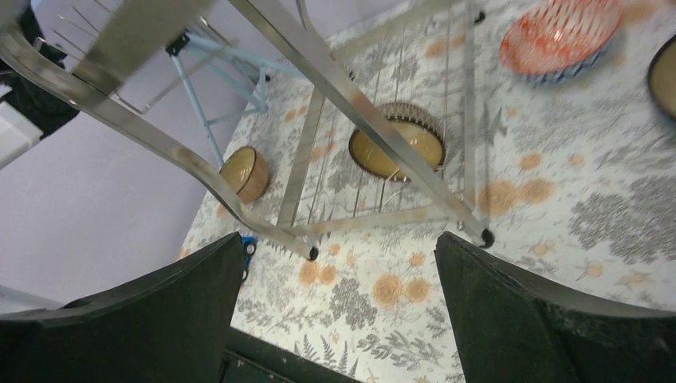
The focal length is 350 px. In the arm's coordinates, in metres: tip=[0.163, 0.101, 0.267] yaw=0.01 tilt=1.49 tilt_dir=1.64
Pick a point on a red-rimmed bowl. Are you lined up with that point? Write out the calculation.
Red-rimmed bowl: at (557, 39)
Where the gripper would land, going straight down: (516, 339)
Error right in the image ~ 0.144 m
Error up in the image ~ 0.326 m
Image right, in the arm's axes = (cos(yaw), sin(yaw)) = (cos(0.01), sin(0.01)) = (1.000, 0.010)
Image up, in the arm's axes = (-sin(yaw), cos(yaw)) = (-0.010, 1.000)
Move = error right * image right + error up * image up = 0.144 * (1.000, 0.010) + 0.326 * (-0.010, 1.000) = (0.141, 0.327) m
Goal = tip + move = (0.163, 0.101) + (0.141, 0.327) = (0.304, 0.428) m
Distance to move = sqrt(0.141**2 + 0.327**2) = 0.356 m
Lined up (within 0.02 m)? 0.356 >= 0.02, so no
